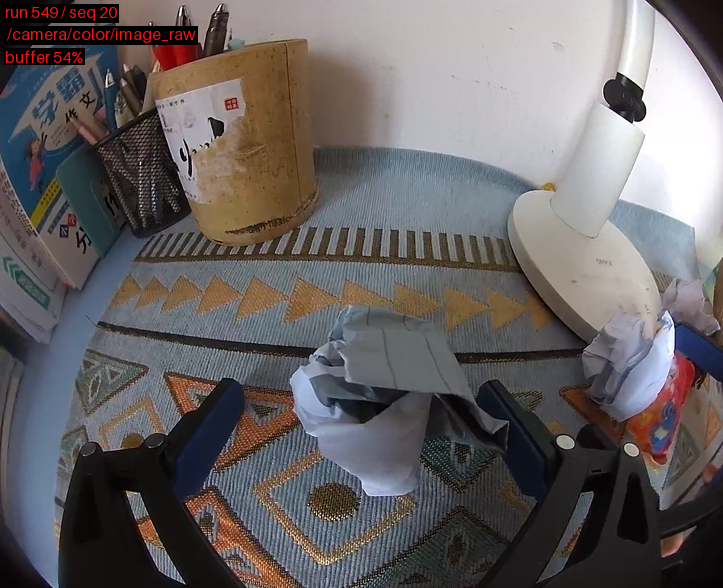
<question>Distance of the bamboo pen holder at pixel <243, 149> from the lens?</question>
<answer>about 11.3 cm</answer>
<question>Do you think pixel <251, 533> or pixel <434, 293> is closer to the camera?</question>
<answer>pixel <251, 533></answer>
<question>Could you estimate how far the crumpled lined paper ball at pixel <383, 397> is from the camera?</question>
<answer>about 7.4 cm</answer>
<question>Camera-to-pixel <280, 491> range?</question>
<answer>about 8.6 cm</answer>
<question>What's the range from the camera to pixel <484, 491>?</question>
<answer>about 8.4 cm</answer>
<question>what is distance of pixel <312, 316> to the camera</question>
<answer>about 13.2 cm</answer>
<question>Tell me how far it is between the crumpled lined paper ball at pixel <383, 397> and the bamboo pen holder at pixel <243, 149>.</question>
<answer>about 12.7 cm</answer>
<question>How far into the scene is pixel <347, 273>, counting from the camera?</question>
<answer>about 14.8 cm</answer>
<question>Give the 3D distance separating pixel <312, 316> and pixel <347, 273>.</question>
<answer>about 3.2 cm</answer>
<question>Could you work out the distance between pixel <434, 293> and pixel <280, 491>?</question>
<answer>about 11.7 cm</answer>
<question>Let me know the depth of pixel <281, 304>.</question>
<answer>about 13.6 cm</answer>
